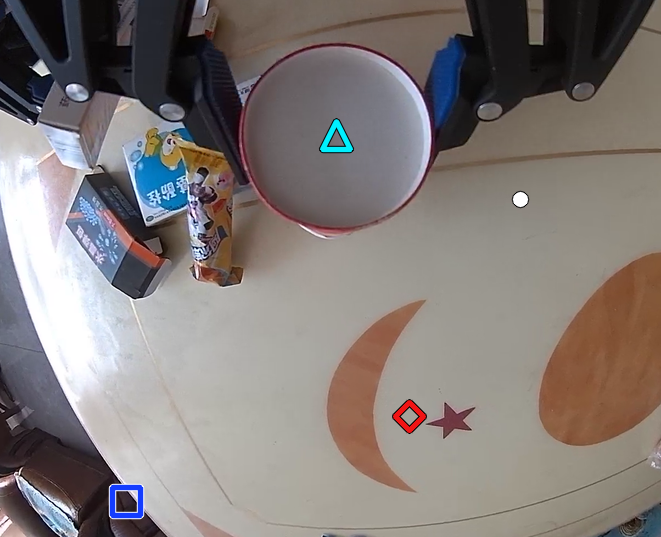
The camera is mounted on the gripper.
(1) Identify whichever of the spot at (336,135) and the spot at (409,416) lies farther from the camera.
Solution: the spot at (409,416)
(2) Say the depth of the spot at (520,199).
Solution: 7 inches
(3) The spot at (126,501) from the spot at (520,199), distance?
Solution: 59 inches
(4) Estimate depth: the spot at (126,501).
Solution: 35 inches
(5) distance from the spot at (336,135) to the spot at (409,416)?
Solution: 9 inches
